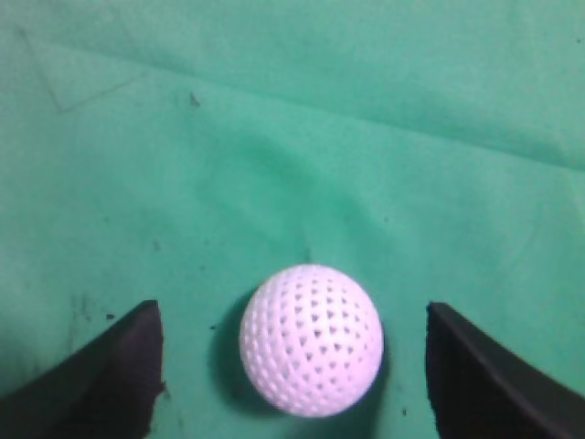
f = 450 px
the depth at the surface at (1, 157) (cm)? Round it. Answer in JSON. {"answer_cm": 15}
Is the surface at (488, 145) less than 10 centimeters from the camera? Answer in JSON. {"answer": false}
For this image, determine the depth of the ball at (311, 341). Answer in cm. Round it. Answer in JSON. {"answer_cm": 11}
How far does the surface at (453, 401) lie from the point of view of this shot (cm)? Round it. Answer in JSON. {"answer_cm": 10}
